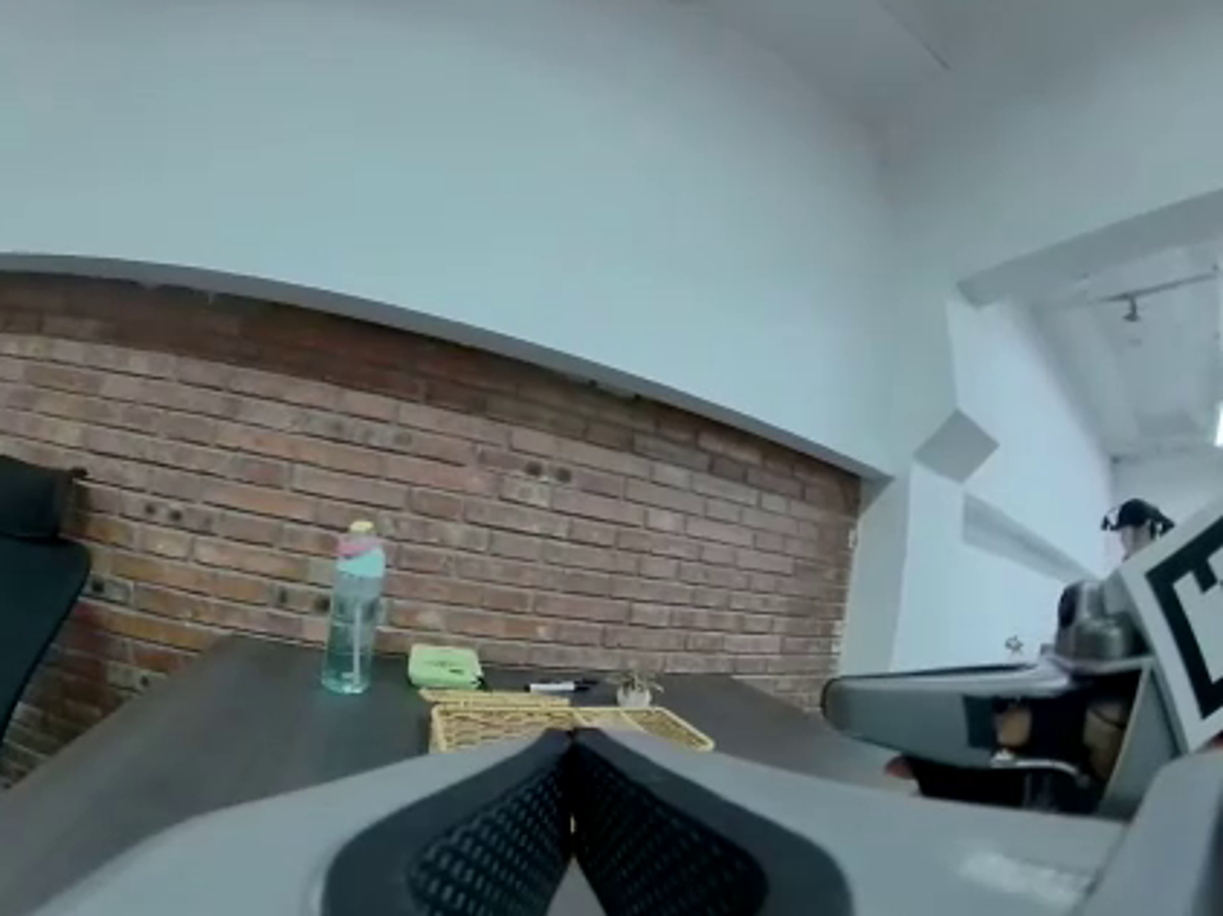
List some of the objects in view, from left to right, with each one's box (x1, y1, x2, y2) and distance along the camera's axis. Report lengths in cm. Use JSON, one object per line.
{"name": "clear water bottle", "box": [322, 519, 385, 693], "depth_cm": 63.5}
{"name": "wicker basket", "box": [423, 690, 713, 751], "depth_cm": 46.9}

